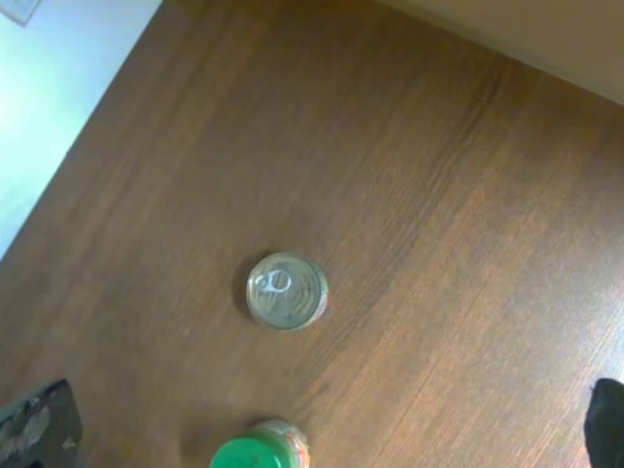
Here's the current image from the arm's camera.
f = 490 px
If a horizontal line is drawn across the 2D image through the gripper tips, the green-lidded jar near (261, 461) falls below it.
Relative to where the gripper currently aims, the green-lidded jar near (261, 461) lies 2.5 in to the left and 10.6 in down.
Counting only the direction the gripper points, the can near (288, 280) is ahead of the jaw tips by 13.3 in.
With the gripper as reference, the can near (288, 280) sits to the left.
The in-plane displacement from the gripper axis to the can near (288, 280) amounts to 1.9 in to the left and 6.9 in down.
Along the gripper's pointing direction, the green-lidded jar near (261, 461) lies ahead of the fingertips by 8.3 in.
